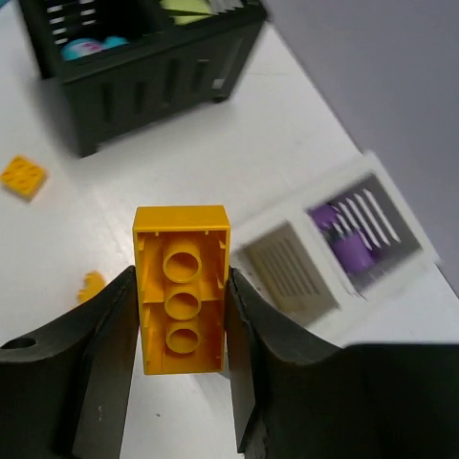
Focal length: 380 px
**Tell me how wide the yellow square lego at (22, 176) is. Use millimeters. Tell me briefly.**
Approximately 35 millimetres.

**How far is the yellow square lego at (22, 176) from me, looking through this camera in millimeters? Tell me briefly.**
Around 356 millimetres.

